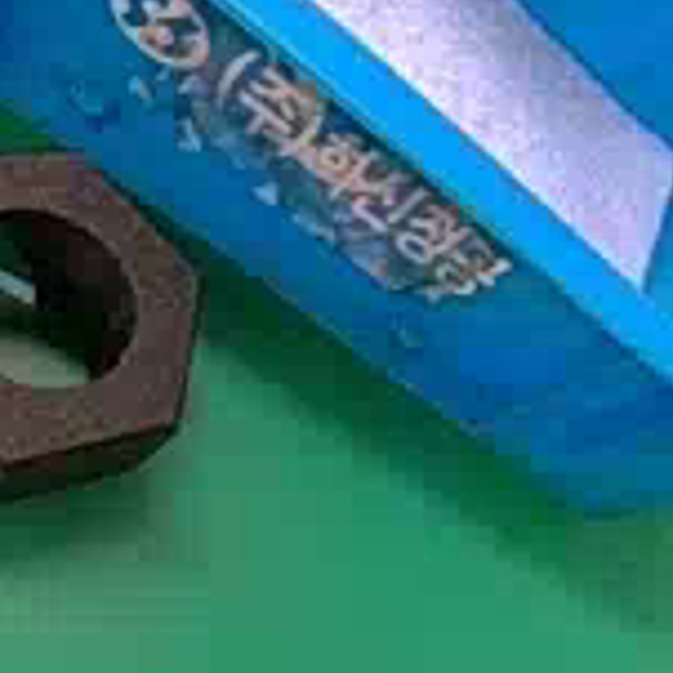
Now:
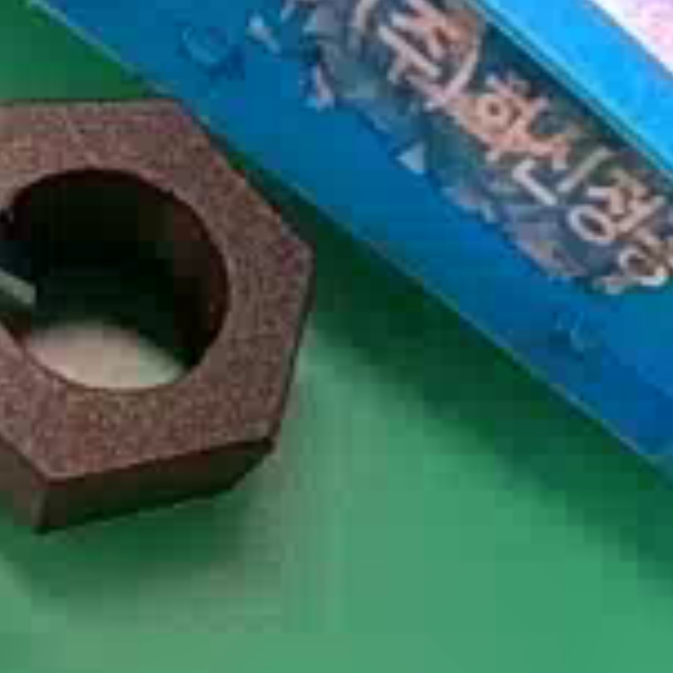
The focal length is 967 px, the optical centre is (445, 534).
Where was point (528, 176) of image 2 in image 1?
[363, 209]
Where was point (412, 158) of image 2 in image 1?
[266, 192]
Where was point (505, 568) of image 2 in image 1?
[359, 525]
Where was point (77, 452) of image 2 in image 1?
[23, 438]
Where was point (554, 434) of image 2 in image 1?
[393, 416]
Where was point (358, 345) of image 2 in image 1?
[228, 346]
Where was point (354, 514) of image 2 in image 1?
[234, 486]
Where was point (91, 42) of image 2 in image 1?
out of view
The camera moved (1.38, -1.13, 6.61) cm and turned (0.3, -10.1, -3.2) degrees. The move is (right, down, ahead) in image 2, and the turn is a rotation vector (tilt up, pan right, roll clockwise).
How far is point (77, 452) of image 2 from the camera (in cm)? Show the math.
Match in image 1: (23, 438)
Lens distortion: small
Without the rotation = (23, 438) rotated by (-0.3, 10.1, 3.2) degrees = (219, 431)
Parallax in x = 219 - 77 = 142 px
Pixels from centre = 219 - 445 = -226 px
Depth = (focal length * move right - pixels from centre * move ahead) / parallax = (967 * 1.38 - (-226) * 6.61) / 142 = (1334.46 - (-1493.86)) / 142 = 2828.32 / 142 = 19.9 cm
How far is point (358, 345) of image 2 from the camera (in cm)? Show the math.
Match in image 1: (228, 346)
Lens distortion: small
Without the rotation = (228, 346) rotated by (-0.3, 10.1, 3.2) degrees = (412, 349)
Parallax in x = 412 - 358 = 54 px
Pixels from centre = 412 - 445 = -33 px
Depth = (focal length * move right - pixels from centre * move ahead) / parallax = (967 * 1.38 - (-33) * 6.61) / 54 = (1334.46 - (-218.13)) / 54 = 1552.59 / 54 = 28.8 cm
